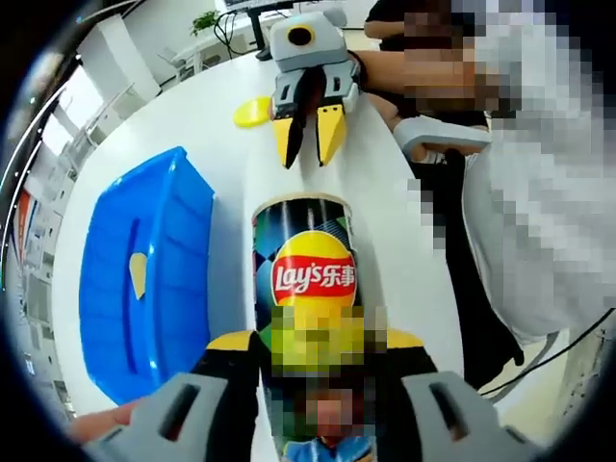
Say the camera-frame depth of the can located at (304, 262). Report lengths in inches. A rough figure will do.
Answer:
4
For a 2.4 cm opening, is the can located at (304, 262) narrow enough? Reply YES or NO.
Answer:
NO
